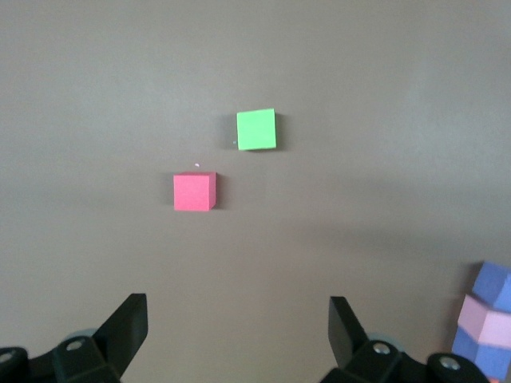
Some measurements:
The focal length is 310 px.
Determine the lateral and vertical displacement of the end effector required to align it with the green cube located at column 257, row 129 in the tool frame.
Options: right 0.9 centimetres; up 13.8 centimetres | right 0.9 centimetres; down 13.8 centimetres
right 0.9 centimetres; up 13.8 centimetres
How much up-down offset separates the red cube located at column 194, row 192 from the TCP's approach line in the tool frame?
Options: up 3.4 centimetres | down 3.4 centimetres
up 3.4 centimetres
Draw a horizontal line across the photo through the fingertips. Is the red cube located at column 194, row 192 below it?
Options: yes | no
no
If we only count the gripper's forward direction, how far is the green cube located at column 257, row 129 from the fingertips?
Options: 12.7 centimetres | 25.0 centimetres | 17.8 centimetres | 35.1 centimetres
35.1 centimetres
